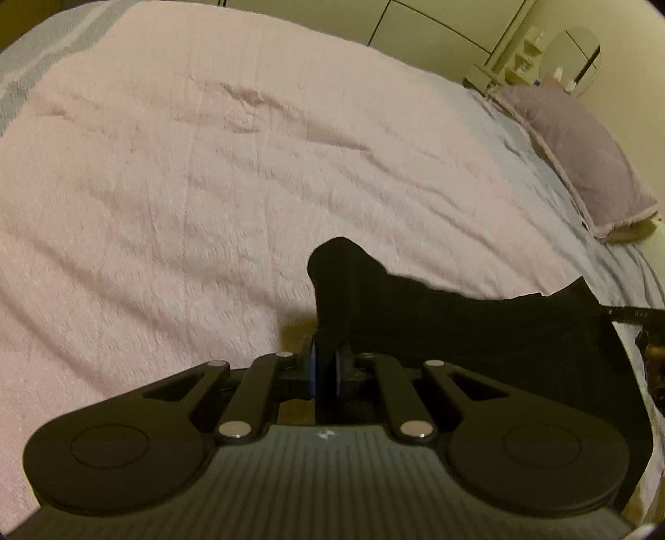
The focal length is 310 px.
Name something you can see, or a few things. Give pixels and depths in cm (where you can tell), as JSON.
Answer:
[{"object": "pale pink fluffy terry blanket", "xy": [187, 199], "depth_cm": 21.2}, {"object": "black soft knit garment", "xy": [477, 327]}]

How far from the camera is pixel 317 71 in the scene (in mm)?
388

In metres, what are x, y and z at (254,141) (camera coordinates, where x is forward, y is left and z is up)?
(0.269, 0.071, 0.128)

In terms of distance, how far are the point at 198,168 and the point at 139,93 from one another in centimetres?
16.1

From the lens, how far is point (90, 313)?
0.490 ft

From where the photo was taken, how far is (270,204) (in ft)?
0.77

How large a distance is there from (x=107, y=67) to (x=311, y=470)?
0.48 meters

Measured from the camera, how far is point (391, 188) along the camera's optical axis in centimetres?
29.5

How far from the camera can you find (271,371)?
0.09 meters

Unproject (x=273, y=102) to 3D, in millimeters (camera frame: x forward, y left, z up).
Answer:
(312, 63, 198)

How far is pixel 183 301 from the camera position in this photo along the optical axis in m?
0.17

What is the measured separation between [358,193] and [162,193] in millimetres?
167

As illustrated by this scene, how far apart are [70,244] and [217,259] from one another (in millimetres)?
113

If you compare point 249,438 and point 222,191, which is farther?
point 222,191

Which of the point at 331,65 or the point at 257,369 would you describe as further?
the point at 331,65

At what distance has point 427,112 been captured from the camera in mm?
442

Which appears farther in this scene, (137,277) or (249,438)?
(137,277)

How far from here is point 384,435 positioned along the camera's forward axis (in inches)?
2.44
